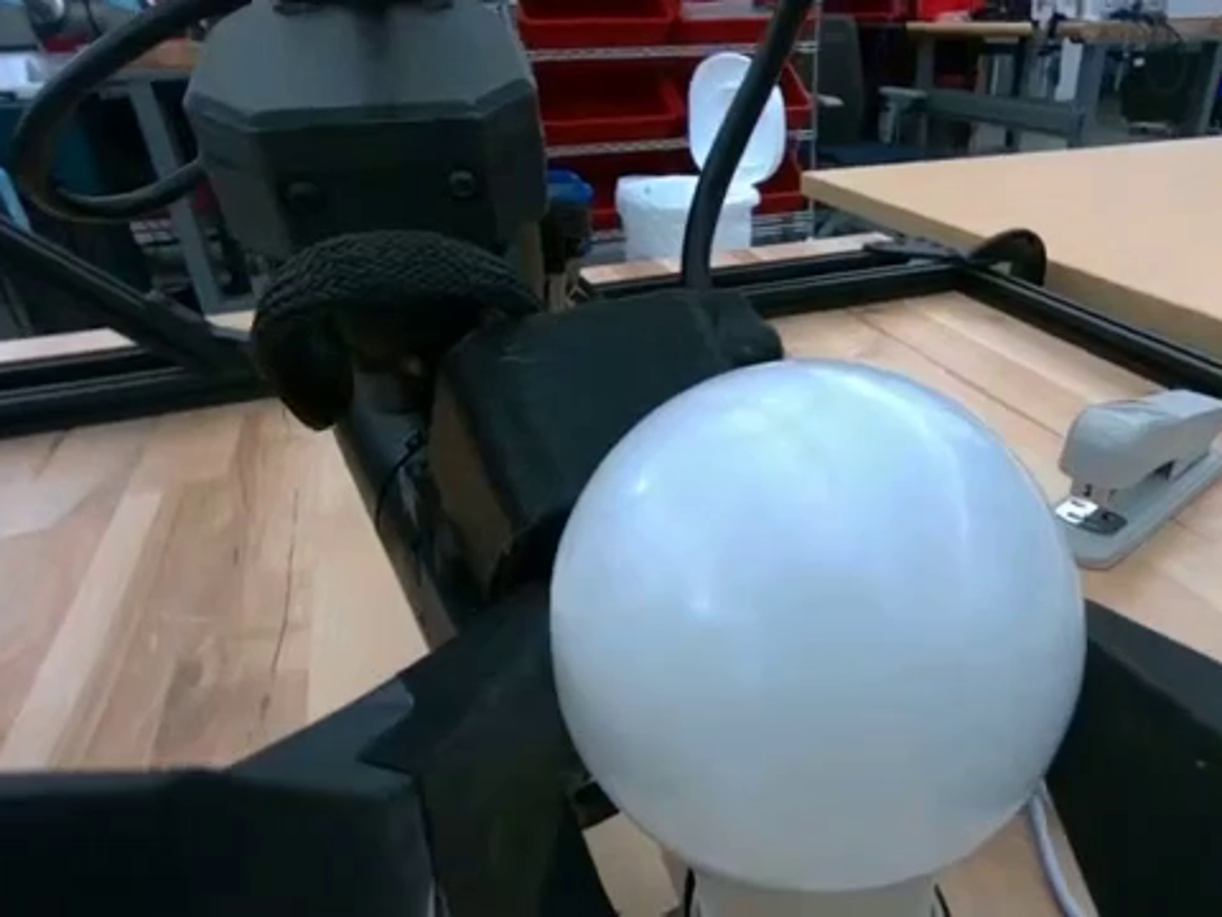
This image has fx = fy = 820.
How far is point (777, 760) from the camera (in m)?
0.07
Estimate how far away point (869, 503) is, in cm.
7.6
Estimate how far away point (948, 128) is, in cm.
347.8
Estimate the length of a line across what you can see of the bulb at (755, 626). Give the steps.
Actual span: about 5.3 cm
Endpoints: (553, 626), (1083, 626)
Span in pixels = 1083 - 553 = 530 px
